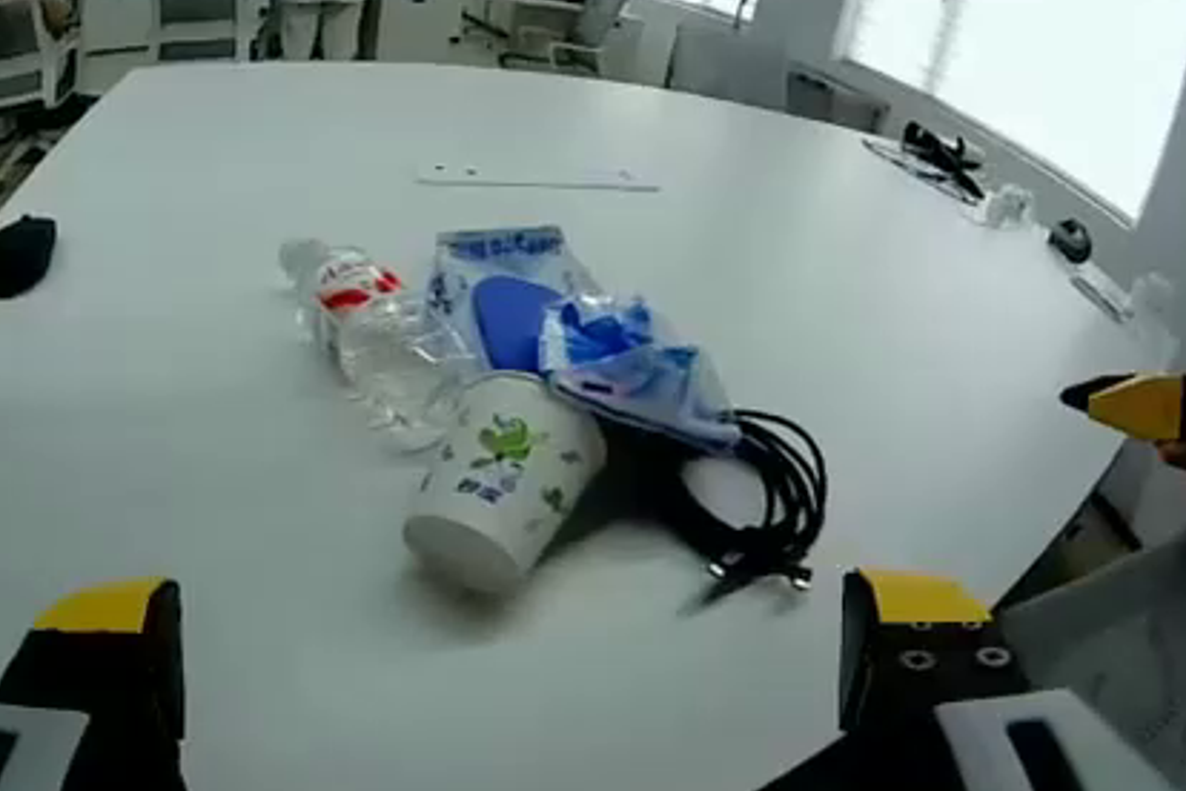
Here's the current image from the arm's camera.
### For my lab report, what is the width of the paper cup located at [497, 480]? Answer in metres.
0.061 metres

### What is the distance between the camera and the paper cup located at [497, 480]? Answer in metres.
0.231 metres

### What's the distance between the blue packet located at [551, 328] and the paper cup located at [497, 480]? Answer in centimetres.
13.4 centimetres

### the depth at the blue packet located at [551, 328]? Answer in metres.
0.348 metres

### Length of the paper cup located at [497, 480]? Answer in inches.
3.7 inches

